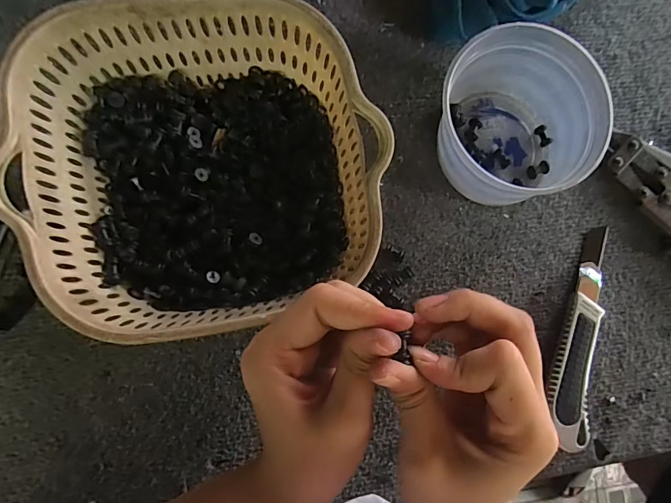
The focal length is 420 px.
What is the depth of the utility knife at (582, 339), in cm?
33.9
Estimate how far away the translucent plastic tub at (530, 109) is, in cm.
31.5
